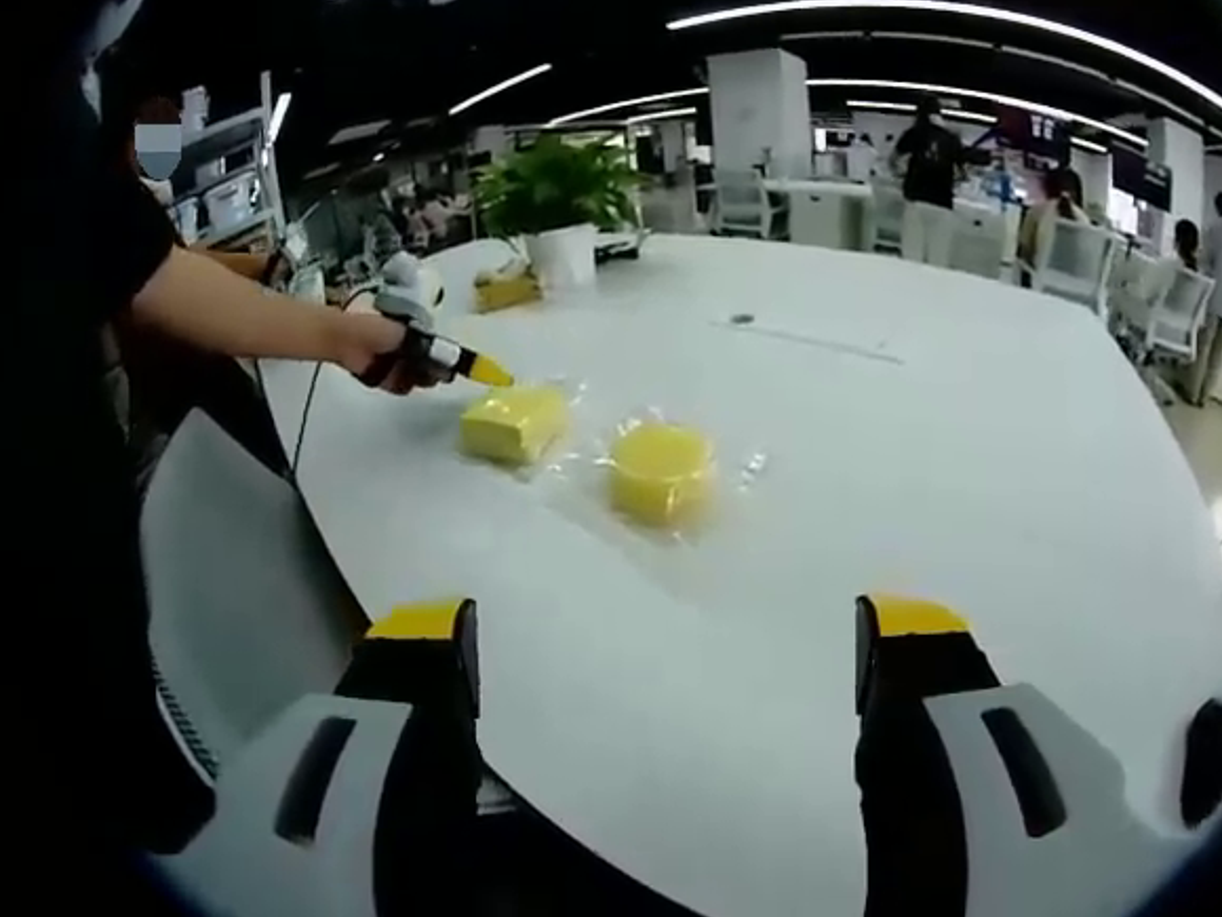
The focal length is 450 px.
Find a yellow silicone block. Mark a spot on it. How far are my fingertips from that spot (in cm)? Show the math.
Where the fingertips would meet: at (701, 589), depth ≈ 12.8 cm
Yellow silicone block: at (658, 462), depth ≈ 32.5 cm
Ahead = object depth − fingertip depth = 32.5 − 12.8 = 19.7 cm
Right of the fingertips ≈ -1.6 cm
Down from the fingertips ≈ -1.5 cm
Straight-line distance = √(ahead² + right² + down²) = √(19.7² + (-1.6)² + (-1.5)²) = 19.8 cm
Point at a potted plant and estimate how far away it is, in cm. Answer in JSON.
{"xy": [557, 192], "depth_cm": 76.6}
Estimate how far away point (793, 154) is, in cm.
476.5
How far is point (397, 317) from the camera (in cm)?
40.8
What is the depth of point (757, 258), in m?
0.997
